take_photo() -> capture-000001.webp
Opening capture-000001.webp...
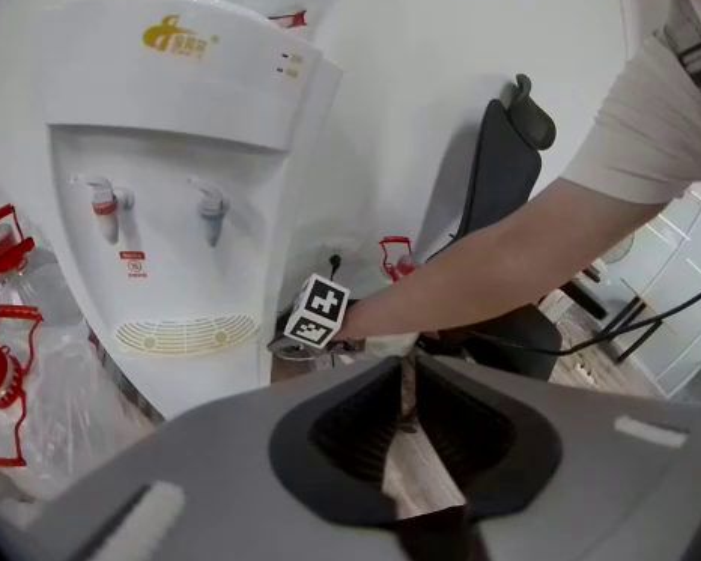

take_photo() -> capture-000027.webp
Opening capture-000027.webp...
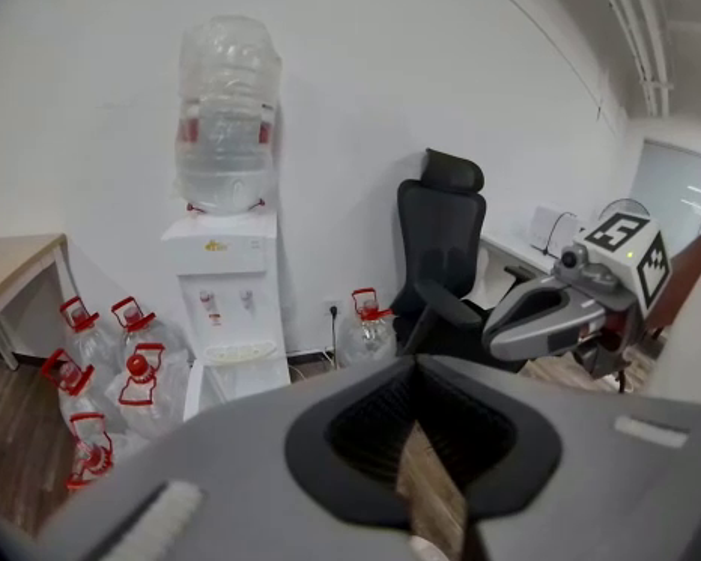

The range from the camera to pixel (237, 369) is 0.782 m.
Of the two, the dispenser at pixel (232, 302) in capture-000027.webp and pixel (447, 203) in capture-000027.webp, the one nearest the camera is the dispenser at pixel (232, 302) in capture-000027.webp.
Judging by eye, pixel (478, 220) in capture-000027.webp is 0.986 m from the camera.
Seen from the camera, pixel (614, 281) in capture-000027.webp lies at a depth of 0.111 m.
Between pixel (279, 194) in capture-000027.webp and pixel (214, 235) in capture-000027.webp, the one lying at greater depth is pixel (279, 194) in capture-000027.webp.
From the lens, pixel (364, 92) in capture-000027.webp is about 0.689 m away.
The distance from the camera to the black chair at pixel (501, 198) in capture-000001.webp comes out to 0.628 m.
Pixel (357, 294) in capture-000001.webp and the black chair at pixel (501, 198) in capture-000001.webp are 0.587 m apart.
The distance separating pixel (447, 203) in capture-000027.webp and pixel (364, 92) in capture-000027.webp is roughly 0.584 m.
